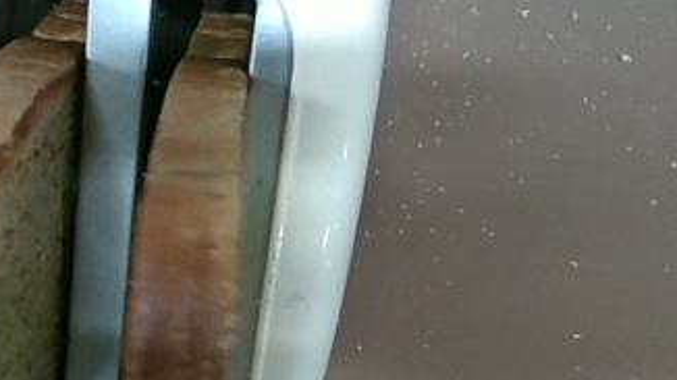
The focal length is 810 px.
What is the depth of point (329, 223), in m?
0.20
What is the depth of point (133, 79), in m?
0.20
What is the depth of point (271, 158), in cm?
19.8
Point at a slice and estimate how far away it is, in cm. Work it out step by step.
Position in the image: (183, 302)
Endpoints: (129, 302), (238, 313)
Size in the image = sqrt((238 - 129)^2 + (313 - 302)^2) = 110 px
Real size ≈ 1.8 cm
Depth = focal length * real size / size in the image = 810 * 1.8 / 110 = 13.3 cm
